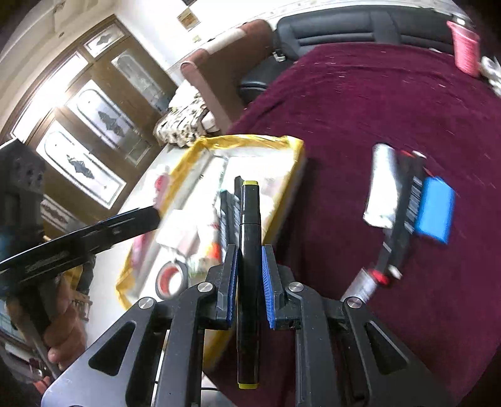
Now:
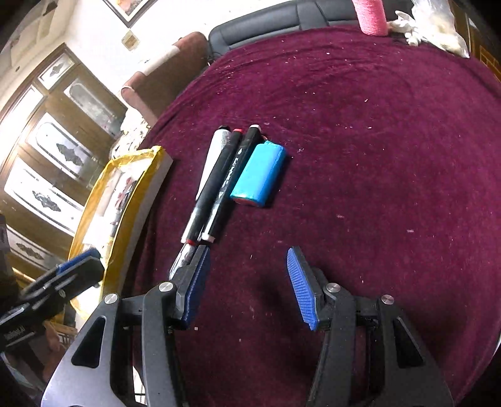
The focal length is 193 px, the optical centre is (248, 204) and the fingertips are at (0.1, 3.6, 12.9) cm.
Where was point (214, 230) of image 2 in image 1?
[401, 266]
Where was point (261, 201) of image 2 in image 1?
[445, 241]
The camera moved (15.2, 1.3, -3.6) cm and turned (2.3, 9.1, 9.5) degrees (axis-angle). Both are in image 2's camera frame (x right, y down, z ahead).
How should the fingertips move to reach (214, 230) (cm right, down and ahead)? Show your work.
Match in image 1: (401, 266)
Lens distortion: too large to triangulate
Depth by eye ≈ 17.9 cm
Right of the camera = (x − centre x) × depth ÷ focal length = (214 − 248) × 17.9 ÷ 193 = -3.2 cm
Down from the camera = (y − centre y) × depth ÷ focal length = (230 − 204) × 17.9 ÷ 193 = 2.4 cm
From the fingertips = (right, down, depth) − fingertips = (-3.2, 2.4, 17.9) − (0.1, 3.6, 12.9) = (-3.3, -1.2, 5.0) cm
If I closed now, would that point be between the fingertips? no
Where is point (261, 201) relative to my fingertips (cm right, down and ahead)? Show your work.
Match in image 1: (445, 241)
Lens distortion: too large to triangulate
Depth by eye ≈ 16.9 cm
Right of the camera = (x − centre x) × depth ÷ focal length = (261 − 248) × 16.9 ÷ 193 = 1.1 cm
Down from the camera = (y − centre y) × depth ÷ focal length = (201 − 204) × 16.9 ÷ 193 = -0.3 cm
From the fingertips = (right, down, depth) − fingertips = (1.1, -0.3, 16.9) − (0.1, 3.6, 12.9) = (1.0, -3.9, 4.0) cm
If I closed now, would that point be between the fingertips? no
